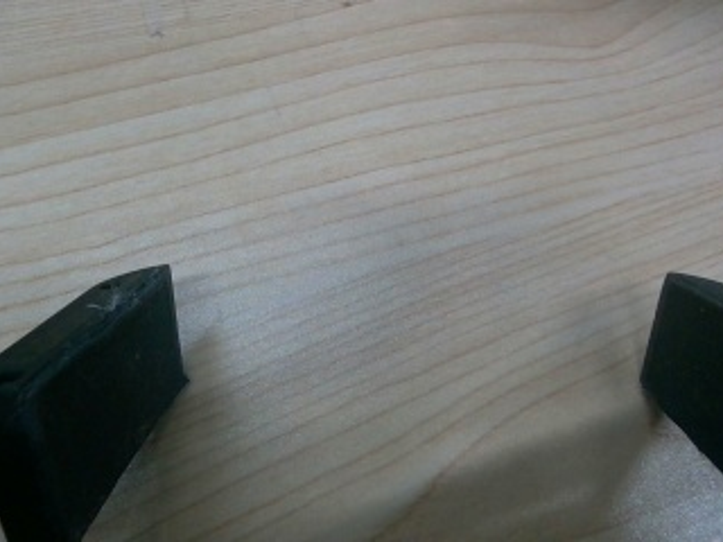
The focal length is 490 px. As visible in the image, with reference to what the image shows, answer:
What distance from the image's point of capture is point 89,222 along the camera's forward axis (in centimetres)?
11.0

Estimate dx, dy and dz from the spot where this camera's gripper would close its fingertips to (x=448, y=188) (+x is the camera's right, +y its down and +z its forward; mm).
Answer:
(9, -26, 3)

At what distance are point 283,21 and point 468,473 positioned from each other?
4.97 inches

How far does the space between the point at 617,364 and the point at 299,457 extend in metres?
0.07

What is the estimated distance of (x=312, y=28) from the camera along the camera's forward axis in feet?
0.45

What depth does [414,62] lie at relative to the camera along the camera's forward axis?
133mm

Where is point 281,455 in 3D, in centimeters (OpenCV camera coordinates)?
(-1.5, 3.4, 9.0)

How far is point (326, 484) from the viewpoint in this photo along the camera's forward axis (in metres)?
0.09

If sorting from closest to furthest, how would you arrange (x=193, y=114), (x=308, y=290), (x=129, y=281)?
(x=129, y=281) < (x=308, y=290) < (x=193, y=114)

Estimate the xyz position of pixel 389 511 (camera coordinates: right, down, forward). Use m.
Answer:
(0.005, 0.043, 0.086)

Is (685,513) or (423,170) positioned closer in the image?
(685,513)

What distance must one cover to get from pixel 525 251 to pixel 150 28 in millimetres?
119

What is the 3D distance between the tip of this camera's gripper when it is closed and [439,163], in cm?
3.4

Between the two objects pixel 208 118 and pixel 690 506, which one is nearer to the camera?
pixel 690 506

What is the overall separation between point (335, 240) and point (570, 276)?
5.2 cm

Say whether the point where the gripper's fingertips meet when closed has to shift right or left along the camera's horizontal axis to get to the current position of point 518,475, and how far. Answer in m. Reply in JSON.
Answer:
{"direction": "right", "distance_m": 0.017}

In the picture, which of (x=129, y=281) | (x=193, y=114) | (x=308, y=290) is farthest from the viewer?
(x=193, y=114)

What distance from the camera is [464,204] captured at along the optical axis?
0.11 m

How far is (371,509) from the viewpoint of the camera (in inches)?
3.39

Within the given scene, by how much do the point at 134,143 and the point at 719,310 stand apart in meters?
0.12

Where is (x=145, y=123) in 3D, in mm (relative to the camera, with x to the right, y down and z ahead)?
(-54, -37, 123)

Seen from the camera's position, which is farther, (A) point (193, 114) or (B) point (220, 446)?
(A) point (193, 114)

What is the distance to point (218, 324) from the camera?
10.0 centimetres

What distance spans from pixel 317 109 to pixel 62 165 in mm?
63

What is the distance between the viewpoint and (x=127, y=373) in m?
0.07

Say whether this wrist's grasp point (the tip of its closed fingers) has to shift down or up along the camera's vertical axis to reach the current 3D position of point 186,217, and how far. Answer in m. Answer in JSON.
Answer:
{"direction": "up", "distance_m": 0.019}

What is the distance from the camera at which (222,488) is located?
0.287 feet
